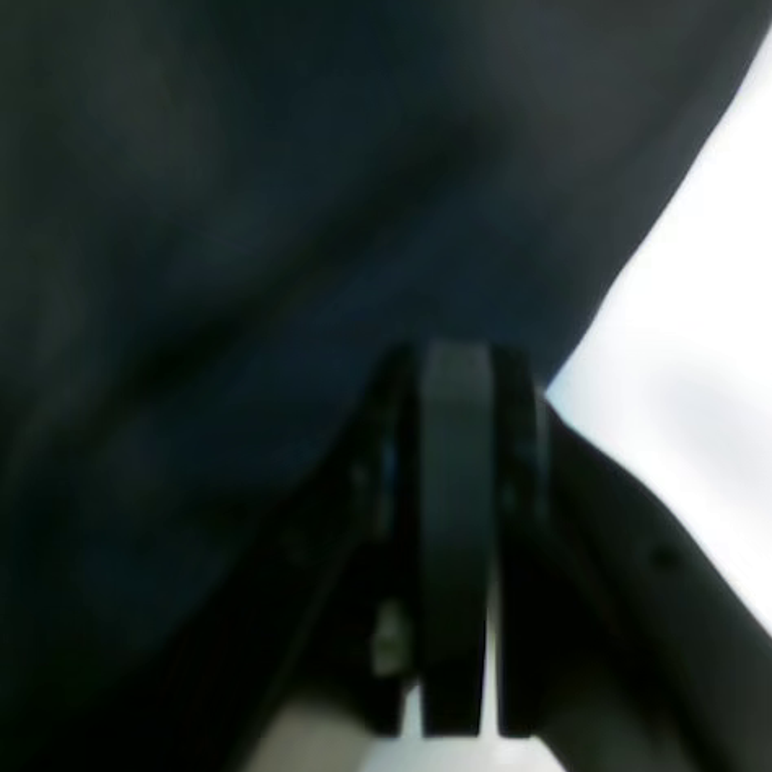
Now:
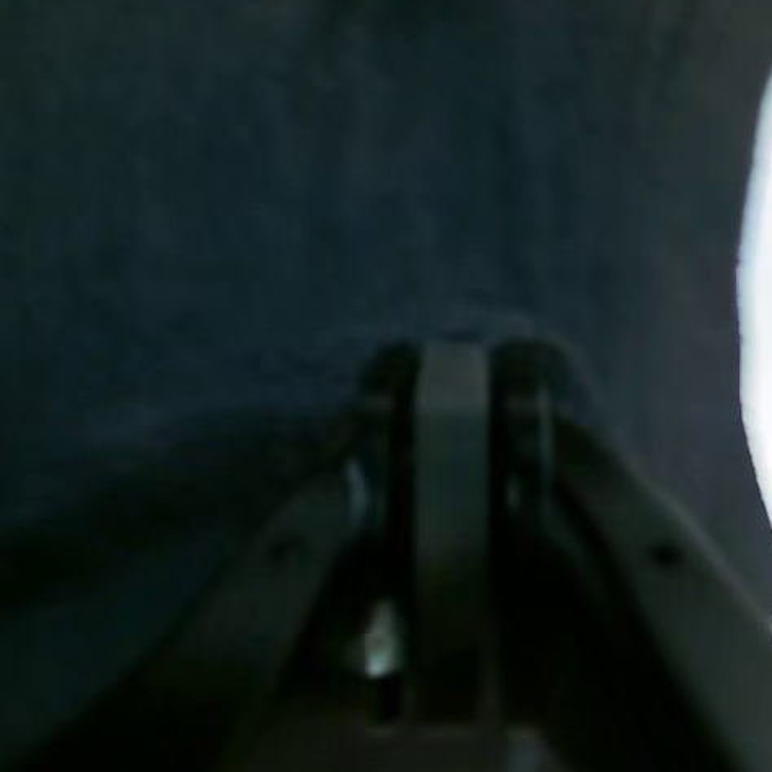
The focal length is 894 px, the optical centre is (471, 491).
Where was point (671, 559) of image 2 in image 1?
on the gripper
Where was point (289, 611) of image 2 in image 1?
on the gripper
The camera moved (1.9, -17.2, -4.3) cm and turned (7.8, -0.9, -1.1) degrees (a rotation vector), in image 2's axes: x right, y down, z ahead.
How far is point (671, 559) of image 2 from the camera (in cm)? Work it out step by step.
In image 1: it moves with the camera, so can't triangulate
Depth by eye ≈ 7.8 cm
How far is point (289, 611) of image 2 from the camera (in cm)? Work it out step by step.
In image 1: it moves with the camera, so can't triangulate
Depth by eye ≈ 7.5 cm
